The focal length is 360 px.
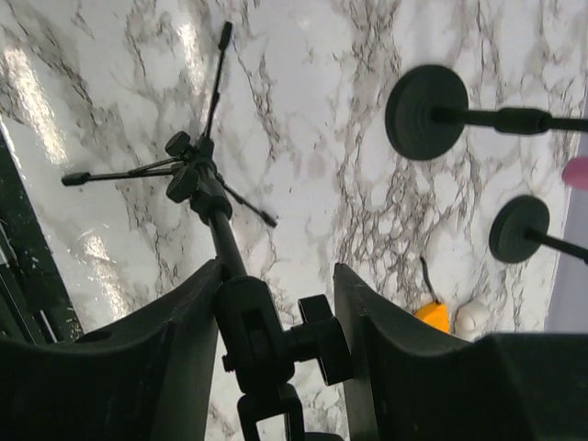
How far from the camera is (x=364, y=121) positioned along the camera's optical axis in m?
0.401

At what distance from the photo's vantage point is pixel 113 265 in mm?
353

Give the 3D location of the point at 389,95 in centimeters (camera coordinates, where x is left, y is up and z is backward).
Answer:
(-10.4, 14.5, -40.1)

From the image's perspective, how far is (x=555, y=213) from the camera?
576 millimetres

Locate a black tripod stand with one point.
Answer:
[194,171]

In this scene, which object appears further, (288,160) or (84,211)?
(288,160)

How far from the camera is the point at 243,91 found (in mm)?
345

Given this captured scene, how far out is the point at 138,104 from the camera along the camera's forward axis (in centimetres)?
31.7

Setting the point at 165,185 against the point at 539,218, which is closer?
the point at 165,185

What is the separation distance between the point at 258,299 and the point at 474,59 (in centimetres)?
44.1

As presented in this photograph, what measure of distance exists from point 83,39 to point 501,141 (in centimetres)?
49.3

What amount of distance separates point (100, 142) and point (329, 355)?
296 millimetres

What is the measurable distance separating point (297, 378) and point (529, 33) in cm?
53.5

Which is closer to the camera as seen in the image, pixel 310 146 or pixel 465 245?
pixel 310 146

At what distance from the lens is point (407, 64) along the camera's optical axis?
398 mm

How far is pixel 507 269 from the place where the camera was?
576 mm

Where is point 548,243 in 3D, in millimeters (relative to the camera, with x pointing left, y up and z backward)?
(-357, -27, -503)

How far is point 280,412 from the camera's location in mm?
112
